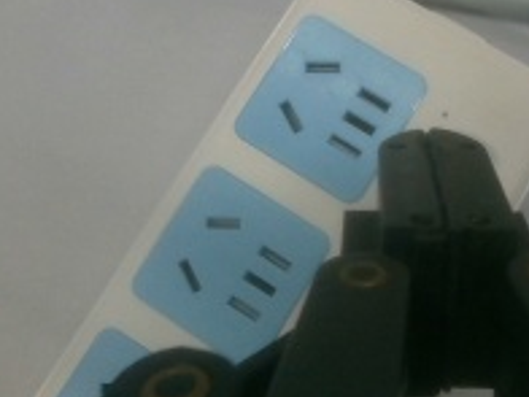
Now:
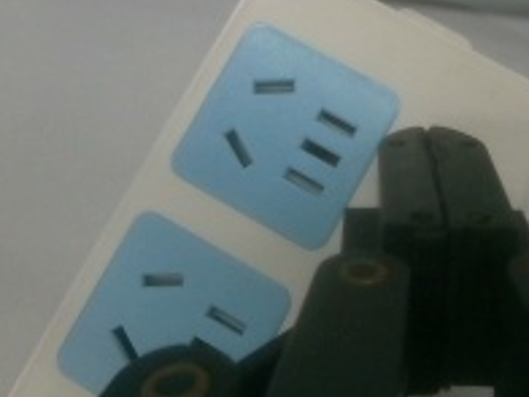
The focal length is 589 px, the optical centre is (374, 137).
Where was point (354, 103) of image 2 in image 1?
[389, 84]
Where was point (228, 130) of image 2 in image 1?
[282, 102]
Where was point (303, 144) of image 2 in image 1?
[345, 116]
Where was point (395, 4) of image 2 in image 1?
[423, 7]
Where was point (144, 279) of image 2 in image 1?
[208, 221]
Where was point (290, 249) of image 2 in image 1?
[330, 202]
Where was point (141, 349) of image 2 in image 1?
[203, 279]
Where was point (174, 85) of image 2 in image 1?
[229, 68]
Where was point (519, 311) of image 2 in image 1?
on the gripper
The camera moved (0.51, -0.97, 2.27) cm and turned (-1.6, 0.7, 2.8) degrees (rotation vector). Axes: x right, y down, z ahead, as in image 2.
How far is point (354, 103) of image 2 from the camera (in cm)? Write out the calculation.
Match in image 1: (389, 84)
Lens distortion: small
With the camera's turn undone = (389, 84) rotated by (1.6, -0.7, -2.8) degrees = (379, 67)
Shift in y = 67 - 103 = -36 px
Pixels from centre = 67 - 137 = -70 px
Depth = (focal length * move down - pixels from centre * move ahead) / shift = (589 * (-0.97) - (-70) * 2.27) / (-36) = (-571.33 - (-158.9)) / (-36) = -412.43 / (-36) = 11.5 cm
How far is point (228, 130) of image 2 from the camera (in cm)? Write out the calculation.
Match in image 1: (282, 102)
Lens distortion: small
With the camera's turn undone = (282, 102) rotated by (1.6, -0.7, -2.8) degrees = (272, 90)
Shift in x = 272 - 228 = 44 px
Pixels from centre = 272 - 374 = -102 px
Depth = (focal length * move right - pixels from centre * move ahead) / shift = (589 * 0.51 - (-102) * 2.27) / 44 = (300.39 - (-231.54)) / 44 = 531.93 / 44 = 12.1 cm
